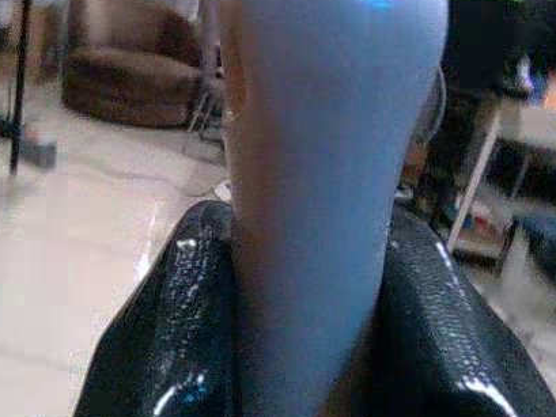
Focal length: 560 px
If you stretched a string from point (337, 275) straight to point (271, 193), how long would it be? Tell me briefly. About 1.2 cm.
does point (337, 275) sit further than 3 cm away from the lens
Answer yes or no. Yes
How far off is point (310, 391) from whoever took this picture? Answer in a sentence. That's 7.2 cm.
how far away is point (314, 352) from the camera in this shot
Tell me briefly. Maybe 6.9 cm.
How far is point (310, 391) located from point (352, 283)? Tell me briefly. Looks like 1.6 cm.
Distance, point (204, 273) to point (314, 352)? Tell me briefly. Best guess: 1.6 cm.
Camera distance of point (271, 193)? Answer in a sentence. Its depth is about 6.2 cm.
camera to point (352, 283) distance pls
Tell me briefly. Roughly 6.6 cm from the viewpoint.
